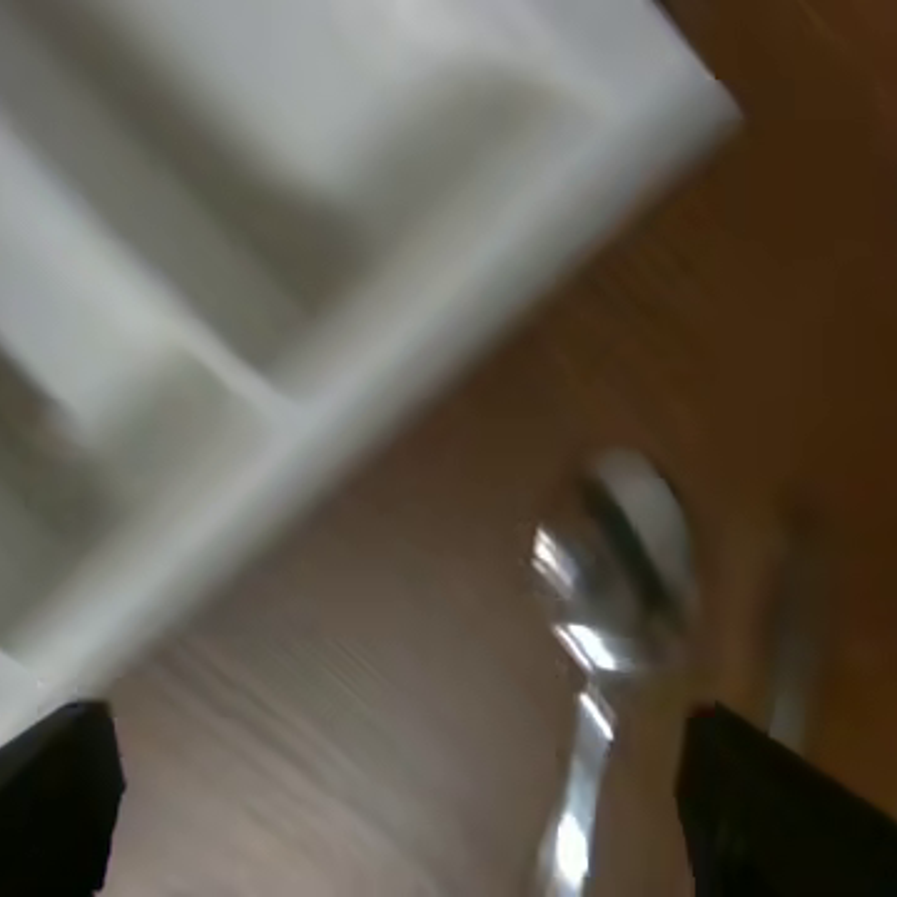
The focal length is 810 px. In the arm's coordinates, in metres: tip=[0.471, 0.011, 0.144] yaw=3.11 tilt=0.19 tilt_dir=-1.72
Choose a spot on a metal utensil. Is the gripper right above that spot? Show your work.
Metal utensil: at (609, 559)
Going straight down, the gripper lands at: (380, 438)
Offset right in the picture ~ 0.072 m
Offset up in the picture ~ -0.039 m
Picture right, in the arm's axes = (cos(yaw), sin(yaw)) = (cos(3.11), sin(3.11)) = (-1.000, 0.032)
Picture up, in the arm's axes = (-sin(yaw), cos(yaw)) = (-0.032, -1.000)
Move = offset right * picture right + offset up * picture up = 0.072 * (-1.000, 0.032) + (-0.039) * (-0.032, -1.000) = (-0.071, 0.041) m
Target = tip + move = (0.471, 0.011) + (-0.071, 0.041) = (0.400, 0.052) m
Distance to move = sqrt((-0.071)**2 + 0.041**2) = 0.082 m
Lined up (within 0.02 m)? 0.082 >= 0.02, so no
